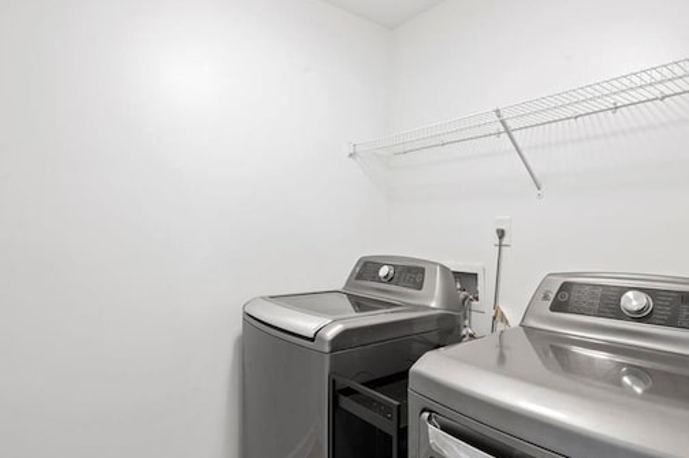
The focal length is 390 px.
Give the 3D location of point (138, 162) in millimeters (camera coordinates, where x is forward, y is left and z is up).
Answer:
(1504, 743, 241)

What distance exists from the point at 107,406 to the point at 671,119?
2.09 metres

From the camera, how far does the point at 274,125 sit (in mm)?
1804

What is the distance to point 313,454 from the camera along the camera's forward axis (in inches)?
44.6

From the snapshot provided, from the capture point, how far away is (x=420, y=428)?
80 cm

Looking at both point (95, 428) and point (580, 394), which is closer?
point (580, 394)

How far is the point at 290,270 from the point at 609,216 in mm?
1290

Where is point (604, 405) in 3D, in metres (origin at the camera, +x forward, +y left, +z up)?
(0.58, -0.41, -0.28)

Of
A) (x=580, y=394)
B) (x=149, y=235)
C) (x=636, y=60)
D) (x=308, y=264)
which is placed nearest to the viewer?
(x=580, y=394)

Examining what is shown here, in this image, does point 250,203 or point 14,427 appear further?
point 250,203

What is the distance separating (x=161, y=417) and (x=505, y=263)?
1.47 meters

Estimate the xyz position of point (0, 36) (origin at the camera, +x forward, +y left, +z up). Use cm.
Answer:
(130, 104, 58)

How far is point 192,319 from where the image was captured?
160 cm

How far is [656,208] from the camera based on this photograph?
3.82ft

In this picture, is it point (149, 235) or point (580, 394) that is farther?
point (149, 235)

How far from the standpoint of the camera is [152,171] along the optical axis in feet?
5.02

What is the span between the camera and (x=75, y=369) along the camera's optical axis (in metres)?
1.38

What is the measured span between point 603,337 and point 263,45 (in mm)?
1690

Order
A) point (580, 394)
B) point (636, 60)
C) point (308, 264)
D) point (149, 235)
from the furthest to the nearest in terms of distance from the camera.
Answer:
1. point (308, 264)
2. point (149, 235)
3. point (636, 60)
4. point (580, 394)

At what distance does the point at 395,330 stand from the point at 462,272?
24.9 inches

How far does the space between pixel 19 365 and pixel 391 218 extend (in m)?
1.64

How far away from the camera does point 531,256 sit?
1481 millimetres

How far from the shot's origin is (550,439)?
23.2 inches
